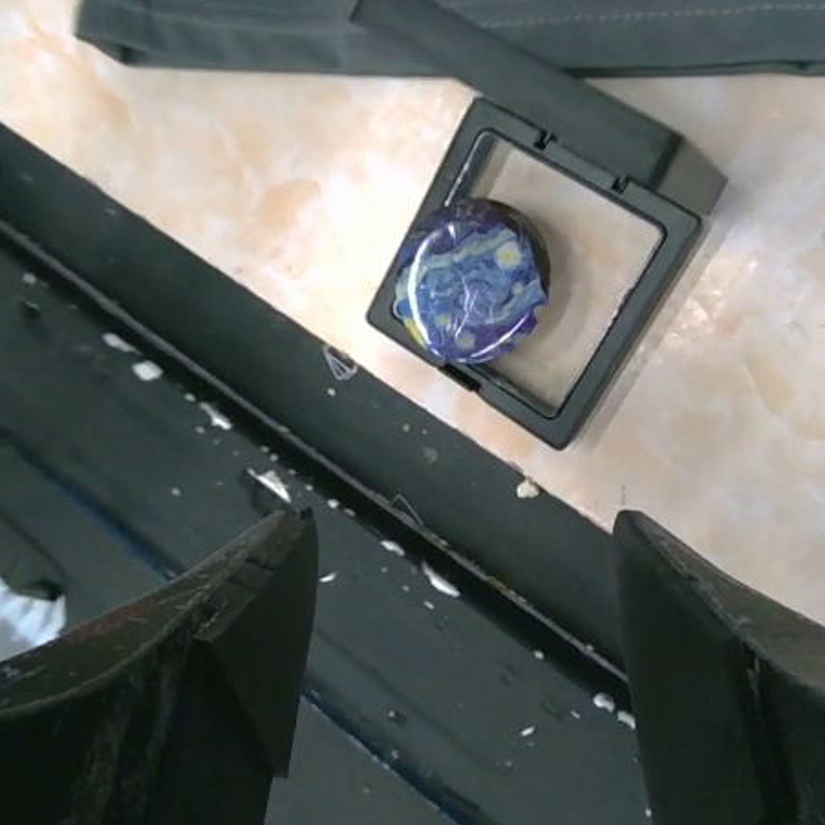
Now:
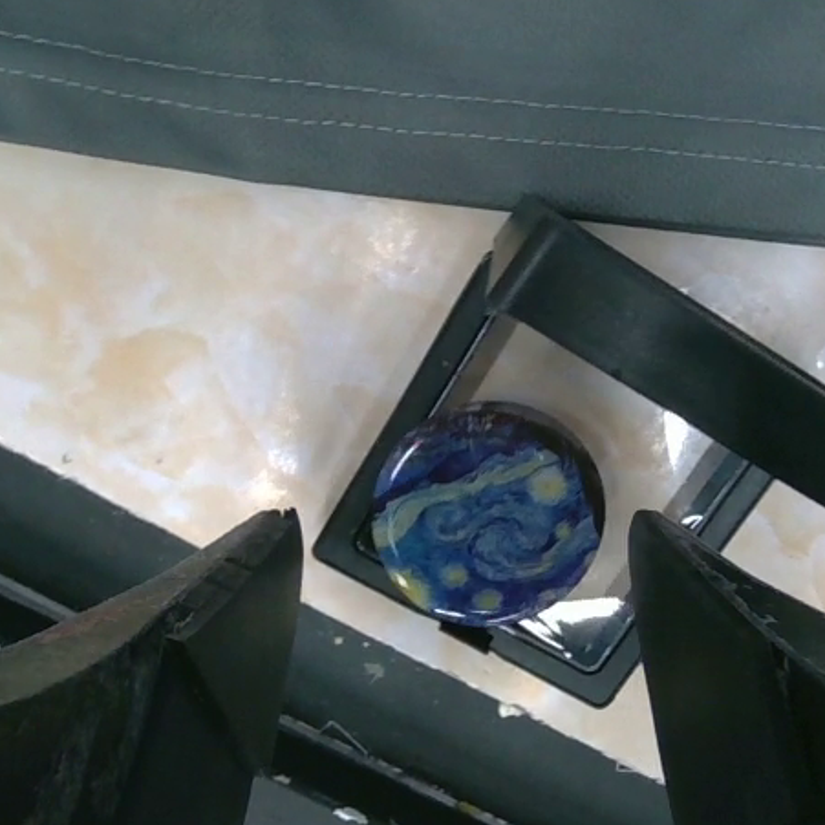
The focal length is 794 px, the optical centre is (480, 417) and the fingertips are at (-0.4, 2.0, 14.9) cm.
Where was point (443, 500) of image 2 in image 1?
[438, 266]
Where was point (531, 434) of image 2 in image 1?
[497, 217]
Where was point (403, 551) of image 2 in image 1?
[412, 304]
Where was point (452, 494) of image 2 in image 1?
[444, 262]
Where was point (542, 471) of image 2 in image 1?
[504, 244]
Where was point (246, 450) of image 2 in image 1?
[338, 258]
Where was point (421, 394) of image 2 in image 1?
[433, 198]
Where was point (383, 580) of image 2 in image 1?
[404, 332]
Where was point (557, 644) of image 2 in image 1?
[525, 393]
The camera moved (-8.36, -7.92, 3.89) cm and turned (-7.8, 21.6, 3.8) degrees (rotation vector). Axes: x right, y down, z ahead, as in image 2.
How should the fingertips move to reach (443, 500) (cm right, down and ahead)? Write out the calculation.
Match in image 1: (438, 266)
Lens distortion: small
With the camera's turn undone = (438, 266) rotated by (7.8, -21.6, -3.8) degrees = (91, 141)
Parallax in y = 141 - 500 = -359 px
Pixels from centre = 141 - 417 = -276 px
Depth = (focal length * move down - pixels from centre * move ahead) / parallax = (794 * (-7.92) - (-276) * 3.89) / (-359) = (-6288.48 - (-1073.64)) / (-359) = -5214.84 / (-359) = 14.5 cm
Right of the camera = (x - centre x) * depth / focal length = (443 - 480) * 14.5 / 794 = -0.7 cm
Down from the camera = (y - centre y) * depth / focal length = (500 - 417) * 14.5 / 794 = 1.5 cm
Offset = (right, down, depth) - fingertips = (-0.7, 1.5, 14.5) - (-0.4, 2.0, 14.9) = (-0.3, -0.5, -0.4) cm
Would the fingertips close on that exact spot? yes
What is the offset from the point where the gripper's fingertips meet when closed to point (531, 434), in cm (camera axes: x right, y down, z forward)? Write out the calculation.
Match in image 1: (497, 217)
Lens distortion: small
With the camera's turn undone = (497, 217) rotated by (7.8, -21.6, -3.8) degrees = (159, 87)
Parallax in x = 159 - 531 = -372 px
Pixels from centre = 159 - 480 = -321 px
Depth = (focal length * move right - pixels from centre * move ahead) / parallax = (794 * (-8.36) - (-321) * 3.89) / (-372) = (-6637.84 - (-1248.69)) / (-372) = -5389.15 / (-372) = 14.5 cm
Right of the camera = (x - centre x) * depth / focal length = (531 - 480) * 14.5 / 794 = 0.9 cm
Down from the camera = (y - centre y) * depth / focal length = (434 - 417) * 14.5 / 794 = 0.3 cm
Offset = (right, down, depth) - fingertips = (0.9, 0.3, 14.5) - (-0.4, 2.0, 14.9) = (1.3, -1.7, -0.4) cm
Would the fingertips close on that exact spot? maybe
